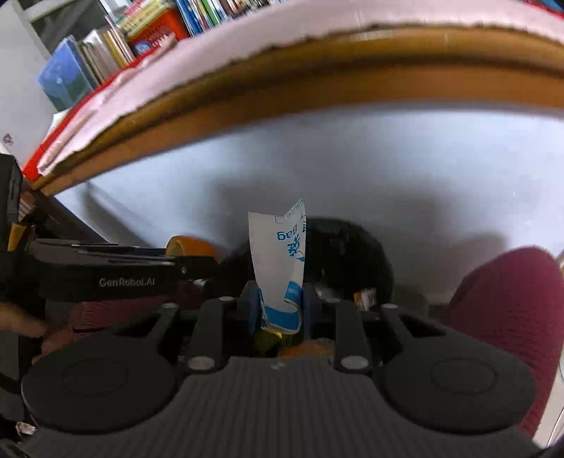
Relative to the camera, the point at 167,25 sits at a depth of 60.8cm.
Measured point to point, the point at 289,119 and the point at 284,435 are 26.5cm apart.
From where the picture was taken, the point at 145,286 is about 14.4cm away.
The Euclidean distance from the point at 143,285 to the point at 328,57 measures 19.4cm.
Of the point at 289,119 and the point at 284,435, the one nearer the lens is the point at 284,435.
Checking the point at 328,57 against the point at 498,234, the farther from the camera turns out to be the point at 498,234.
